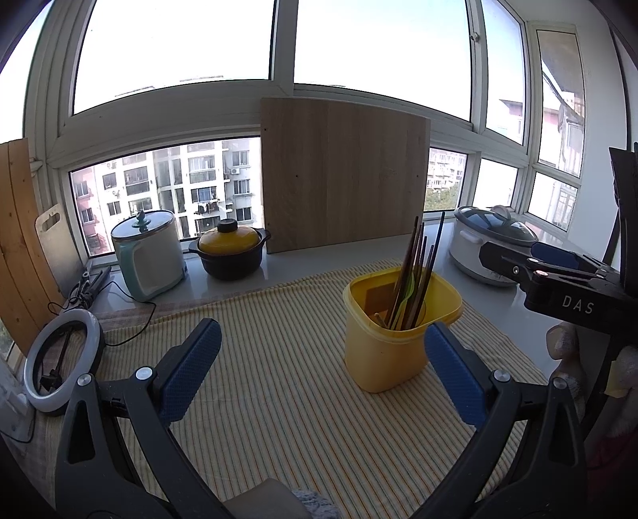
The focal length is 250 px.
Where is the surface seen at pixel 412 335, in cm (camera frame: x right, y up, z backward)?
(9.4, -8.4, -22.7)

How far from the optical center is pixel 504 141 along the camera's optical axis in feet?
3.068

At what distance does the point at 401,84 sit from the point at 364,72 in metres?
0.159

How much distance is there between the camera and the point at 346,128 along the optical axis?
0.598m

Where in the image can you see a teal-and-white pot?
[150, 255]

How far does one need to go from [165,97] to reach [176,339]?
542 mm

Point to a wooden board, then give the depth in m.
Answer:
(343,175), 0.650 m

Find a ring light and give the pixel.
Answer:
(60, 363)

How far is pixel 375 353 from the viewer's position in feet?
0.822

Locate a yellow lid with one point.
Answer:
[229,251]

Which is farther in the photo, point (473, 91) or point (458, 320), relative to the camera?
point (473, 91)

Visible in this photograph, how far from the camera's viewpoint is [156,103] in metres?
0.414

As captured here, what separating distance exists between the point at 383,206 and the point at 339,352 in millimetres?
508

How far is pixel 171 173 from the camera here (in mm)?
564

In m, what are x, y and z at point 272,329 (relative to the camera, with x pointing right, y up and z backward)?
(-0.082, -0.134, -0.409)

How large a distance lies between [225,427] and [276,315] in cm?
23.1

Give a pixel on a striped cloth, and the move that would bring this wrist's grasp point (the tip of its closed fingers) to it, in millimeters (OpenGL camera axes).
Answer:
(279, 379), offset (-58, -149, -186)

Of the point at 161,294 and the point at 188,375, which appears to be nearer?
the point at 188,375

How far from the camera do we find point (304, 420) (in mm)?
261

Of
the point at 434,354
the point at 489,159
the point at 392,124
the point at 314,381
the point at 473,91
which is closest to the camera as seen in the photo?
the point at 434,354

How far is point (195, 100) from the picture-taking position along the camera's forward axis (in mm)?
451

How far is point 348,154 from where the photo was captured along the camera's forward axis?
0.629m

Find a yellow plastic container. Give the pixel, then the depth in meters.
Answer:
[383, 351], 0.242 meters
